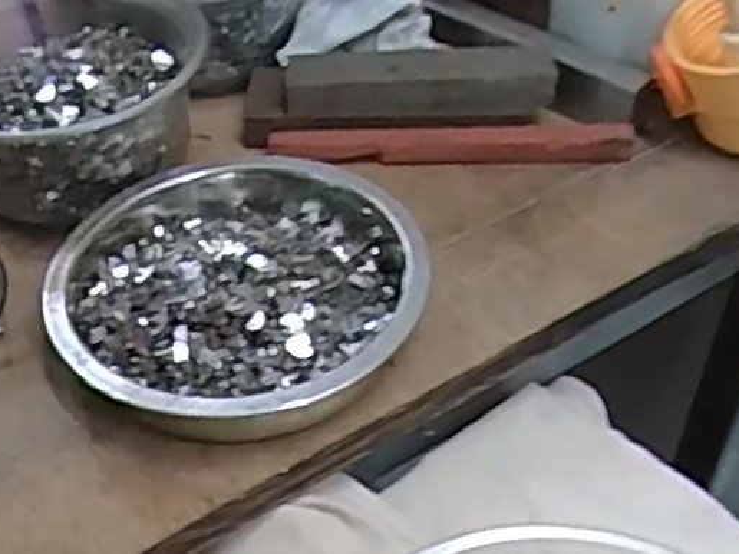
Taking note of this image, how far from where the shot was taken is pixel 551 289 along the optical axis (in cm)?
35.8

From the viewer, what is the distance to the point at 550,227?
0.38 metres

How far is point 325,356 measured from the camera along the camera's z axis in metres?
0.31

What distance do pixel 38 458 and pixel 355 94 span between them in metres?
0.19

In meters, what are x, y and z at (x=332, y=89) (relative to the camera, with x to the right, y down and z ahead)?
(-0.015, -0.077, 0.410)

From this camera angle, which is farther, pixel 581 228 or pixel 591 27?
pixel 591 27

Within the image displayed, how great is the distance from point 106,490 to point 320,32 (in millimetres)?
226

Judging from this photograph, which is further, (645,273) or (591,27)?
(591,27)

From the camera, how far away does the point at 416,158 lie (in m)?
0.41

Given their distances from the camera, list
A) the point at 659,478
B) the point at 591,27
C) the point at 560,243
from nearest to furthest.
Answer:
the point at 659,478
the point at 560,243
the point at 591,27

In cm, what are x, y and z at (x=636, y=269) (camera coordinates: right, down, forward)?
(9.7, -0.3, 36.5)

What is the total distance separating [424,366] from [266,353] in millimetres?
56

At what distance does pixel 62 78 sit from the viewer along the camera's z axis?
36.7 cm

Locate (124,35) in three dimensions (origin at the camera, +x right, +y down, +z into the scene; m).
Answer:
(-0.100, -0.099, 0.404)

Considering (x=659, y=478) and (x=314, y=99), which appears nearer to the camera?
(x=659, y=478)

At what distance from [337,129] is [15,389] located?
166 mm

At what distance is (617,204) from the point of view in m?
0.39

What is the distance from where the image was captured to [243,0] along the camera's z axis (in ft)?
1.36

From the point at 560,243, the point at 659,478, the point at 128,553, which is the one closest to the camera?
the point at 128,553

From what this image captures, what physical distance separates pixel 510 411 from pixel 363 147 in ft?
0.40

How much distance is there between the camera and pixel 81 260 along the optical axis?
1.144 feet

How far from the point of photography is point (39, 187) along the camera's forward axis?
1.182 ft

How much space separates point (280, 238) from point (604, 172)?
14.4cm
